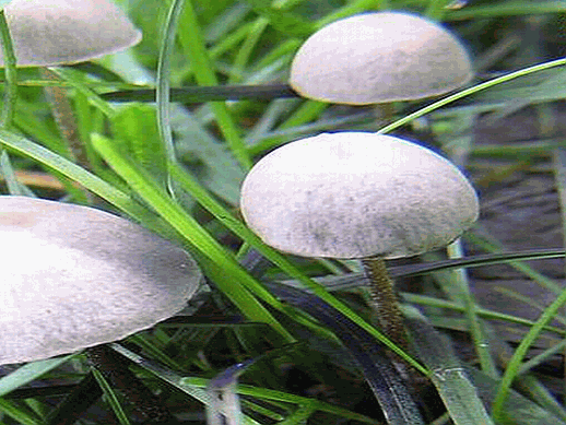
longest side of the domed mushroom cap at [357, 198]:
0.9 in.
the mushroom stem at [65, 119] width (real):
0.1 in.
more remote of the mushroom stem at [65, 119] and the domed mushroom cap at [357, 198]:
The mushroom stem.
